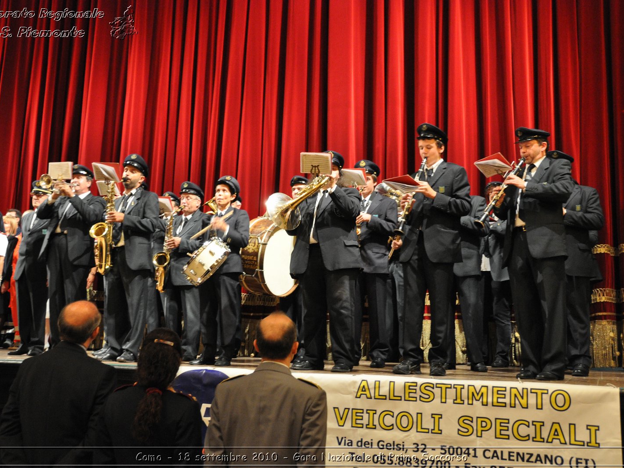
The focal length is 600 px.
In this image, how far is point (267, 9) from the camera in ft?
30.5

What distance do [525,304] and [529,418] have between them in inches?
45.5

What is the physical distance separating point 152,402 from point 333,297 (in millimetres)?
2451

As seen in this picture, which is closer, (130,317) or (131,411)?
(131,411)

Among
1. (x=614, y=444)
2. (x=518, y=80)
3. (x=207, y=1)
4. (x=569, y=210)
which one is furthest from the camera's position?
(x=207, y=1)

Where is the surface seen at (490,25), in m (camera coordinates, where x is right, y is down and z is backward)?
(2.38, -2.78, -7.99)

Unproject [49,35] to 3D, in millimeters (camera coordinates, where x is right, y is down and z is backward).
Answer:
(-4604, -3491, -10393)

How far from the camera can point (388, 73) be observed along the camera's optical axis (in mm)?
8331

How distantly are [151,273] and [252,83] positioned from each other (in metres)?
4.11

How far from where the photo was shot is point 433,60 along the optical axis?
8.15 metres

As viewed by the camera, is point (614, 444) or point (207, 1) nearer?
point (614, 444)

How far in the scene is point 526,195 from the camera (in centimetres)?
463

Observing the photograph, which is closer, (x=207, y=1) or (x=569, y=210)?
(x=569, y=210)

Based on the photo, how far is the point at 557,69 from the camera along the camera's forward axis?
25.1 ft

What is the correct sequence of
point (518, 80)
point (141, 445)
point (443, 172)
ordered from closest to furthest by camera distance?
point (141, 445), point (443, 172), point (518, 80)

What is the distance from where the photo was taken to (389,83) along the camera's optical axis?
8253 millimetres

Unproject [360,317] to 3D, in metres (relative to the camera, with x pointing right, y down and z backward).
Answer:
(0.52, 0.88, -6.31)

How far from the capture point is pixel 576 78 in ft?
24.5

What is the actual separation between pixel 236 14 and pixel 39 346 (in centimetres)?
578

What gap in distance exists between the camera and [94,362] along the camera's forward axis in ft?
10.8

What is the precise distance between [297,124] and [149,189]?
2.53m

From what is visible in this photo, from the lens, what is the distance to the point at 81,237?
239 inches

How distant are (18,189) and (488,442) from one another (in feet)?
29.8
